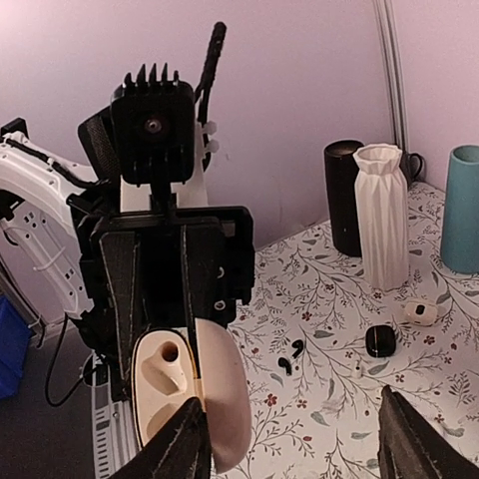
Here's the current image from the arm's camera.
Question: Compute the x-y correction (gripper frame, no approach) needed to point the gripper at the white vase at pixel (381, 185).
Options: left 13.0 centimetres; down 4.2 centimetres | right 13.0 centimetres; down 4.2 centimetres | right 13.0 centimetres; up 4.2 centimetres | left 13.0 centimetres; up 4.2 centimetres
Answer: right 13.0 centimetres; down 4.2 centimetres

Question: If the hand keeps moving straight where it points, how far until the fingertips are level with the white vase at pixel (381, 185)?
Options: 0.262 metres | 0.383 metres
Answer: 0.383 metres

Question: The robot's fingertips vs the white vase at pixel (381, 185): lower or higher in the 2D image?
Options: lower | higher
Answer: lower

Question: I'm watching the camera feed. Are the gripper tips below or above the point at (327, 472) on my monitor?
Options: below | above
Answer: above

